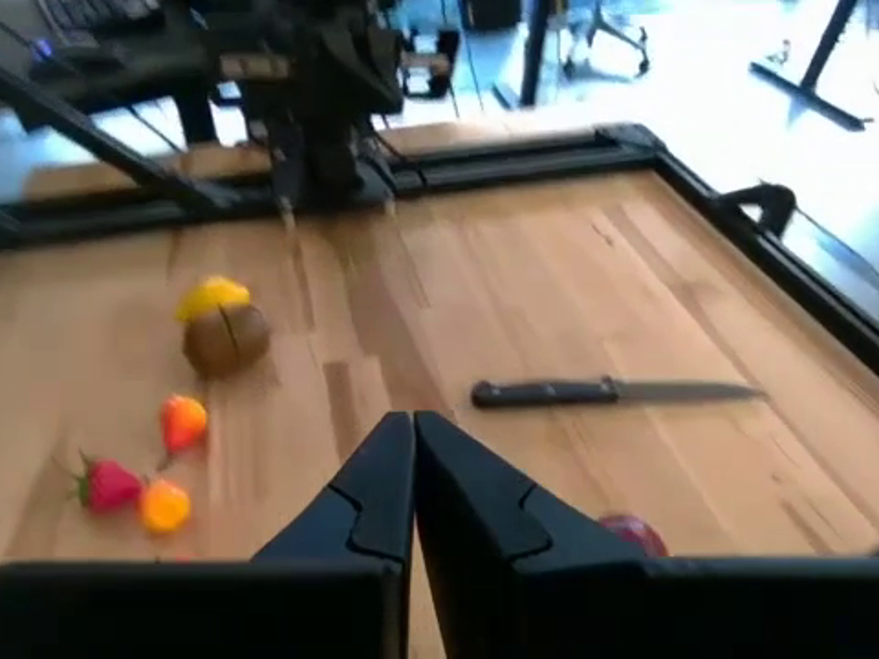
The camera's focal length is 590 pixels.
- The dull yellow-brown rounded fruit at pixel (227, 332) width?
(a) 4.5 cm (b) 2.2 cm (c) 6.5 cm (d) 3.1 cm
- c
- what is distance of the dull yellow-brown rounded fruit at pixel (227, 332) to the camera
(a) 78.2 cm (b) 136.6 cm (c) 44.7 cm (d) 238.9 cm
- c
